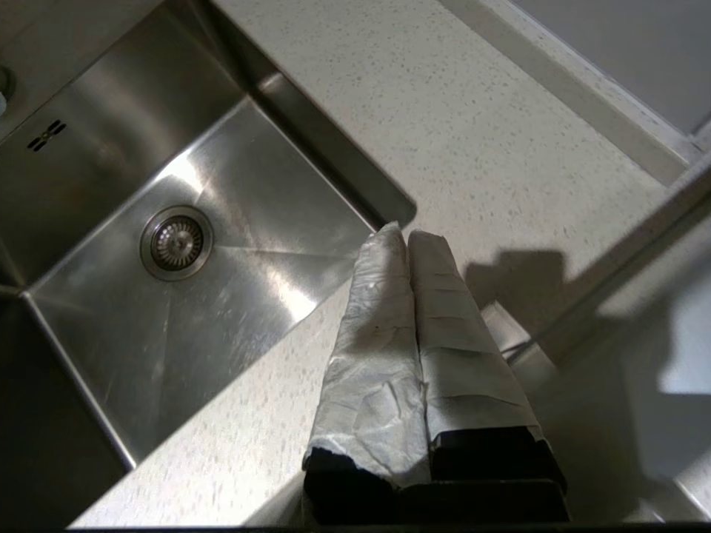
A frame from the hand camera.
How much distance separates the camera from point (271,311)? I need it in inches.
20.1 in

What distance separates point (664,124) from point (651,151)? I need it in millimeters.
22 mm

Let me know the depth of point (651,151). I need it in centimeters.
37.7 cm

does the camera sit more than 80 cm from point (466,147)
no

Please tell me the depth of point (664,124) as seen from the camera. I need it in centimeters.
36.3 cm

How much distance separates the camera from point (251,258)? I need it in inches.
20.8 in

